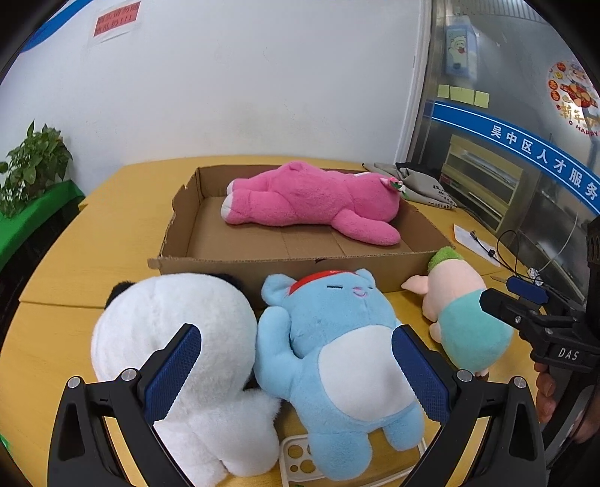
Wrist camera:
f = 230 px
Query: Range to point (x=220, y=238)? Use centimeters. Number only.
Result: 39.4
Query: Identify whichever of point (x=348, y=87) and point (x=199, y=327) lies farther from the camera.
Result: point (x=348, y=87)
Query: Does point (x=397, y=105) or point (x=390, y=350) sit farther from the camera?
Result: point (x=397, y=105)
